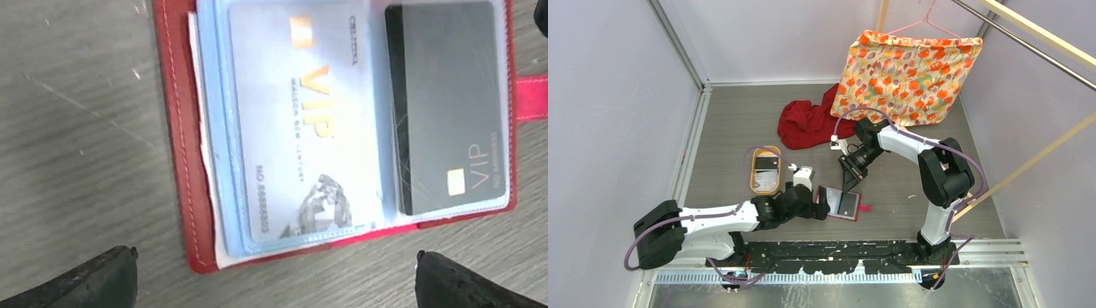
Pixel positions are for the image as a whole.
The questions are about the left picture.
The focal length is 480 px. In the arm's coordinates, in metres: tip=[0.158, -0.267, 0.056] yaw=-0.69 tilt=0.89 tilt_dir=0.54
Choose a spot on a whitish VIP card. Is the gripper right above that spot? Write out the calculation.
Whitish VIP card: at (307, 122)
Where the gripper would land: (243, 246)
Offset right in the picture ≈ 0.025 m
Offset up in the picture ≈ 0.047 m
Picture right, in the arm's axes = (cos(yaw), sin(yaw)) = (cos(-0.69), sin(-0.69)) = (0.771, -0.637)
Picture up, in the arm's axes = (-sin(yaw), cos(yaw)) = (0.637, 0.771)
Move = offset right · picture right + offset up · picture up = 0.025 · (0.771, -0.637) + 0.047 · (0.637, 0.771) = (0.049, 0.020) m
New position = tip + move = (0.158, -0.267) + (0.049, 0.020) = (0.207, -0.247) m
Distance to move = √(0.049² + 0.020²) = 0.053 m
Lined up (within 0.02 m)? 0.053 ≥ 0.02, so no
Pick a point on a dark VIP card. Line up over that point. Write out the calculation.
Dark VIP card: at (451, 111)
Where the gripper would land: (243, 246)
Offset right in the picture ≈ 0.091 m
Offset up in the picture ≈ 0.054 m
Picture right, in the arm's axes = (cos(yaw), sin(yaw)) = (cos(-0.69), sin(-0.69)) = (0.771, -0.637)
Picture up, in the arm's axes = (-sin(yaw), cos(yaw)) = (0.637, 0.771)
Move = offset right · picture right + offset up · picture up = 0.091 · (0.771, -0.637) + 0.054 · (0.637, 0.771) = (0.105, -0.016) m
New position = tip + move = (0.158, -0.267) + (0.105, -0.016) = (0.263, -0.283) m
Distance to move = √(0.105² + (-0.016)²) = 0.106 m
Already lined up (within 0.02 m)? 0.106 ≥ 0.02, so no
